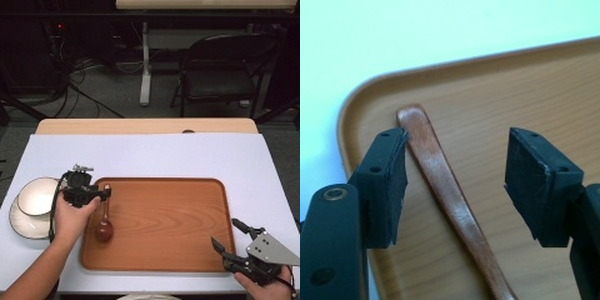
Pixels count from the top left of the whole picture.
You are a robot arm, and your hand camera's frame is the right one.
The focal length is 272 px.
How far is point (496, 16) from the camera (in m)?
0.201
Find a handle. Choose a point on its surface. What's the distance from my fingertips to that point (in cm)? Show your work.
Where the fingertips would meet: pixel (463, 155), depth: about 11.2 cm
Handle: pixel (443, 188), depth: about 13.8 cm
Ahead = object depth - fingertip depth = 13.8 - 11.2 = 2.6 cm
Right of the fingertips: about -0.8 cm
Down from the fingertips: about 1.7 cm
Distance = sqrt(ahead^2 + right^2 + down^2) = sqrt(2.6^2 + (-0.8)^2 + 1.7^2) = 3.2 cm
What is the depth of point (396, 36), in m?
0.174
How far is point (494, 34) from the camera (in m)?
0.193
